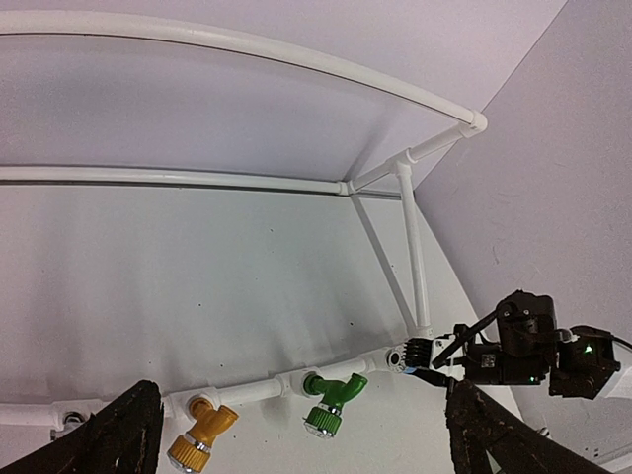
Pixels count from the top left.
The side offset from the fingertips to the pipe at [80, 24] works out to 19.4 centimetres left.
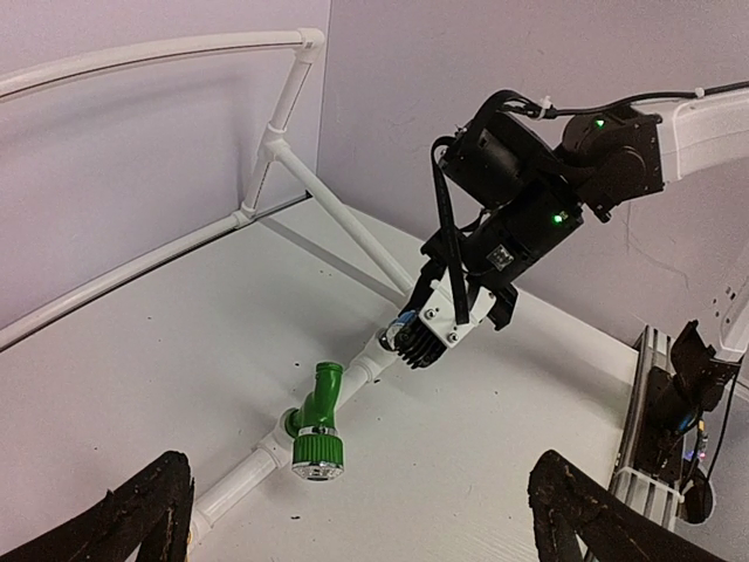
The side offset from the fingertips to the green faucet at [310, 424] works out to 4.1 centimetres left.
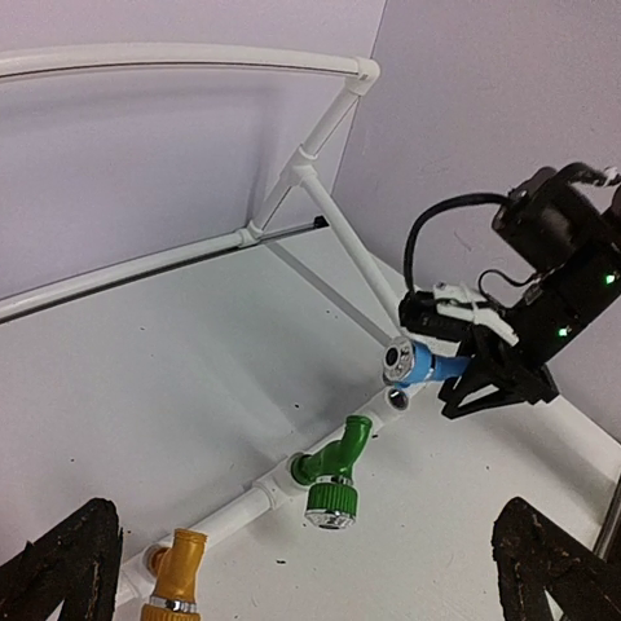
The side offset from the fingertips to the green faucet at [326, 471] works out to 1.1 centimetres right.
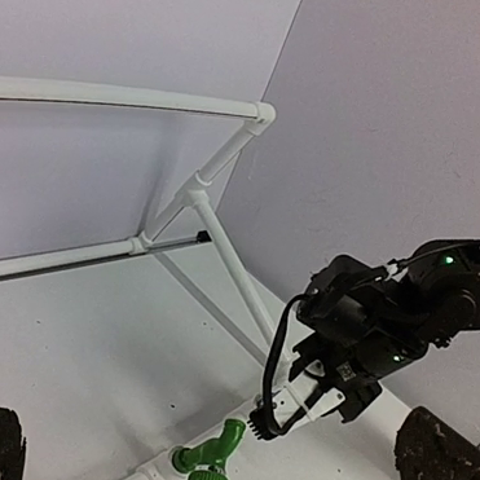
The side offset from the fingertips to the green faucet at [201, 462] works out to 1.3 centimetres left.
